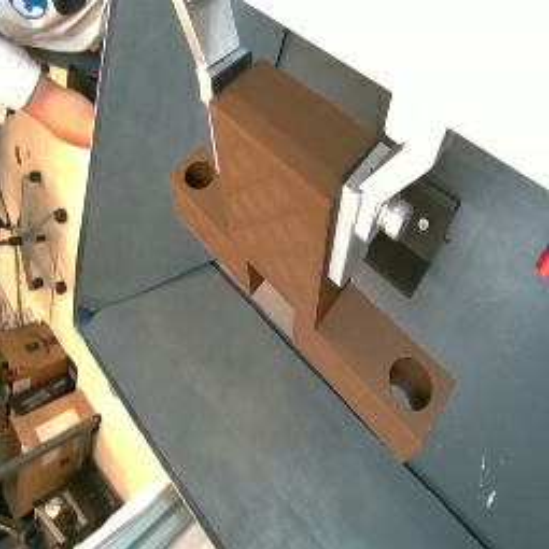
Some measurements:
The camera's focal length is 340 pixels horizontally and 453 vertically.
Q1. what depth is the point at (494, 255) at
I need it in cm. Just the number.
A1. 34.6

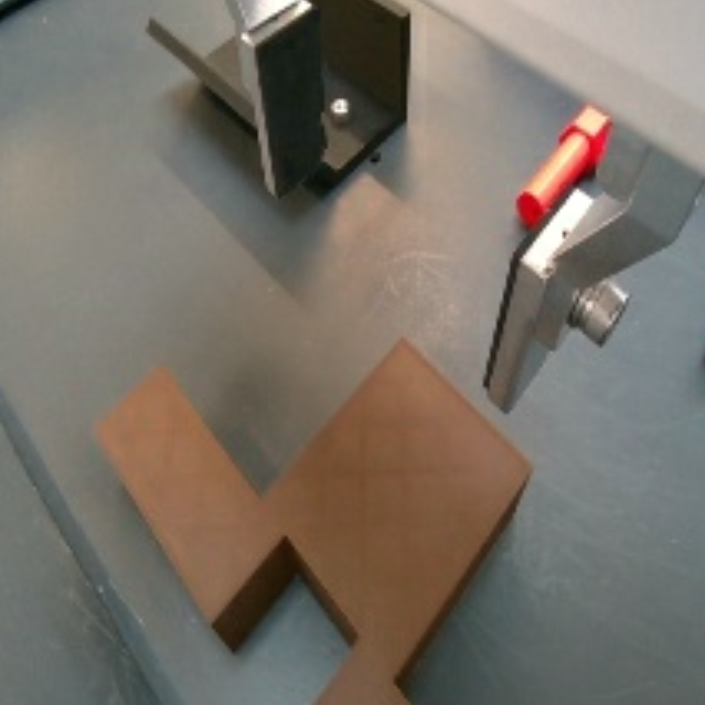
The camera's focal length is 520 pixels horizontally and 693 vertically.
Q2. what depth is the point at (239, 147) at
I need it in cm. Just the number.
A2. 29.7

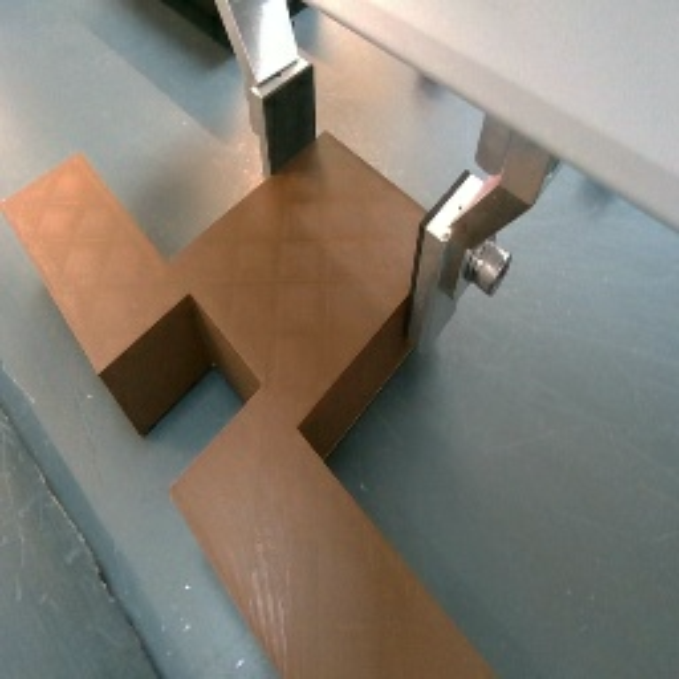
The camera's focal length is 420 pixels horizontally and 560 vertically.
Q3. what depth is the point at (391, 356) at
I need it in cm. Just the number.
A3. 14.5

